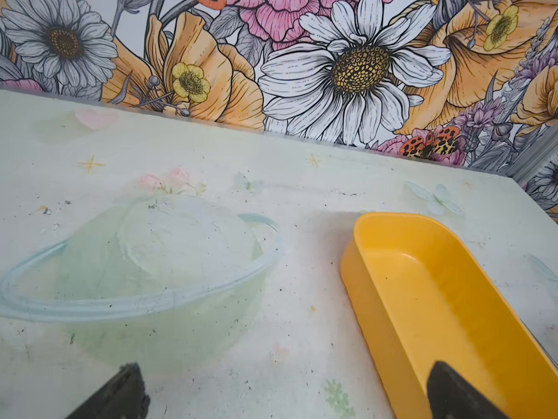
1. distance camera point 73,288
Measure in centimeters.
26.1 cm
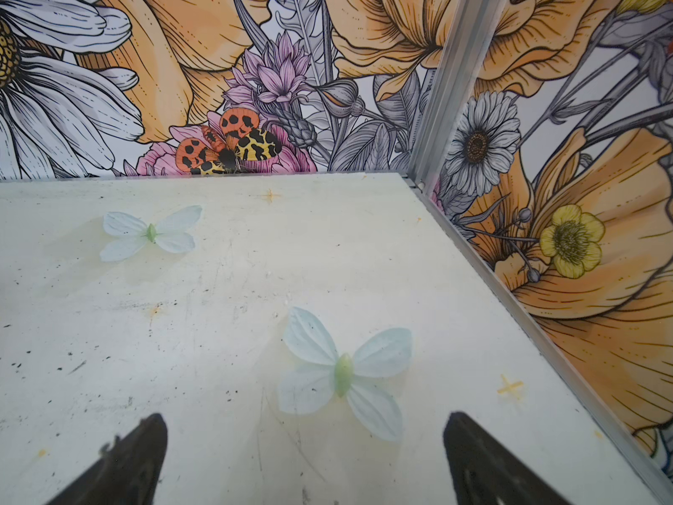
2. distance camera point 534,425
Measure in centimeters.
20.6 cm
